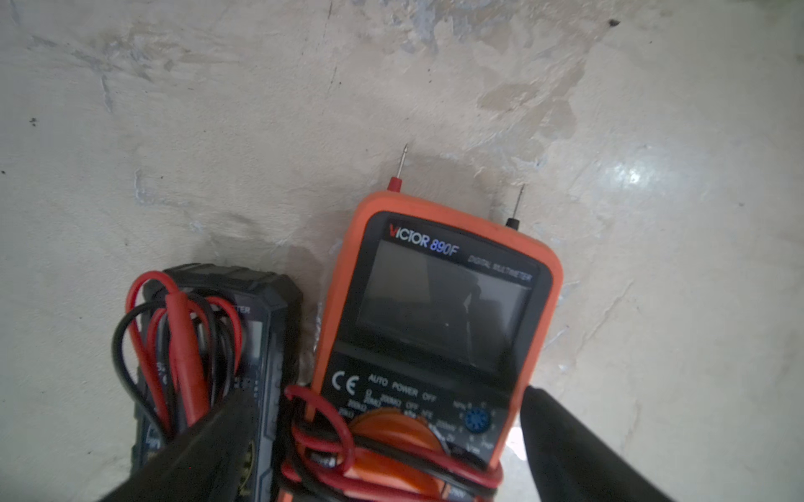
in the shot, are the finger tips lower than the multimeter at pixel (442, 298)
yes
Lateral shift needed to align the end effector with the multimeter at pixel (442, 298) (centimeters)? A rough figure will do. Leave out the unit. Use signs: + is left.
-2
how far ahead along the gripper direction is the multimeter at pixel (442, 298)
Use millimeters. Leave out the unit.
20
